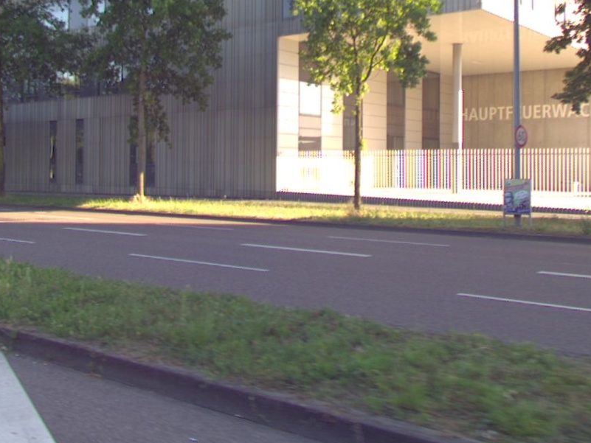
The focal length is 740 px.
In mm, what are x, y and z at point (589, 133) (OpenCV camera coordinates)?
(16455, -4869, 42055)

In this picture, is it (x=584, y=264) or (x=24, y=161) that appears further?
(x=24, y=161)

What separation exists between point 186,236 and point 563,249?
846 cm

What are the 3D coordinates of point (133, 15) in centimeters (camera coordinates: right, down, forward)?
(-603, -740, 2650)

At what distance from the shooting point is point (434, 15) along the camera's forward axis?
21598 millimetres

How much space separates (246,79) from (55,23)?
969 centimetres

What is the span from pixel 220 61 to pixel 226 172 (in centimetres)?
516

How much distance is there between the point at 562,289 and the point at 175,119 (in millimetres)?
28745

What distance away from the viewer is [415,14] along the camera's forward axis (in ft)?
65.2

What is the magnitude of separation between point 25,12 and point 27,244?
25720 millimetres

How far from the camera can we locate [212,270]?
1098cm

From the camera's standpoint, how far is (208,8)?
2722 cm

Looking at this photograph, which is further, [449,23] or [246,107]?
[246,107]

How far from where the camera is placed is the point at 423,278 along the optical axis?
10.6 m

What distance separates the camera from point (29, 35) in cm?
2994

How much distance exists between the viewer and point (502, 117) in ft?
148

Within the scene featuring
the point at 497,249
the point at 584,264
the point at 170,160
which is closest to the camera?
the point at 584,264

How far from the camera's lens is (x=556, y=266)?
12.4m

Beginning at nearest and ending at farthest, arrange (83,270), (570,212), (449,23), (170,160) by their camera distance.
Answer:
1. (83,270)
2. (570,212)
3. (449,23)
4. (170,160)

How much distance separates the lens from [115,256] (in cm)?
1278

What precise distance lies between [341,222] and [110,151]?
21858 mm

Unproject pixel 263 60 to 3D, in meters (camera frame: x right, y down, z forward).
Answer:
(-1.46, -7.04, 32.68)

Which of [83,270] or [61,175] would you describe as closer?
[83,270]
